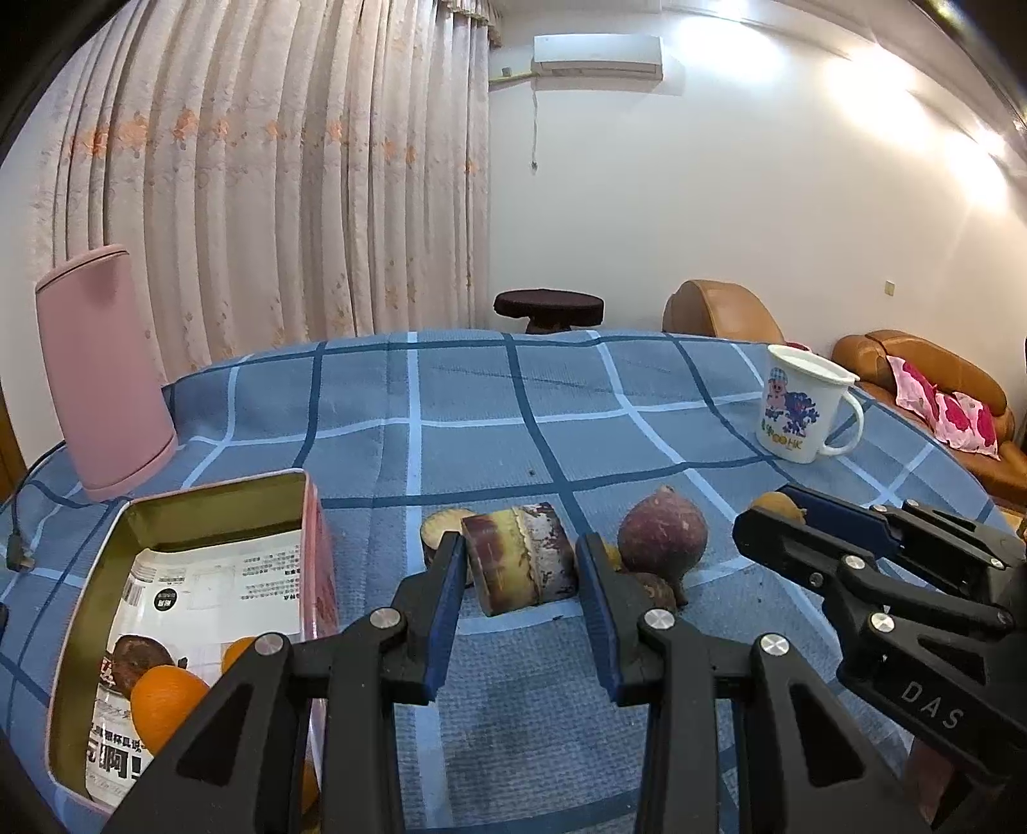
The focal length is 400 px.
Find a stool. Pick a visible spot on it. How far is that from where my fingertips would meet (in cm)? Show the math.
Where the fingertips would meet: pixel (516, 545), depth ≈ 13.1 cm
Stool: pixel (549, 308), depth ≈ 194.2 cm
Ahead = object depth - fingertip depth = 194.2 - 13.1 = 181.1 cm
Right of the fingertips ≈ 16.6 cm
Down from the fingertips ≈ -72.2 cm
Total distance = sqrt(ahead^2 + right^2 + down^2) = sqrt(181.1^2 + 16.6^2 + (-72.2)^2) = 195.7 cm
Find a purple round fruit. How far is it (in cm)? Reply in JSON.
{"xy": [664, 543], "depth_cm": 17.6}
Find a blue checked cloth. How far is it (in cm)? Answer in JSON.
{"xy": [513, 410], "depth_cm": 37.1}
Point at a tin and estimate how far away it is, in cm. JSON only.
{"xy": [217, 491], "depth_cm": 18.7}
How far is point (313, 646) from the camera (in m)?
0.07
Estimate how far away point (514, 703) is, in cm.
14.0
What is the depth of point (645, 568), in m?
0.18
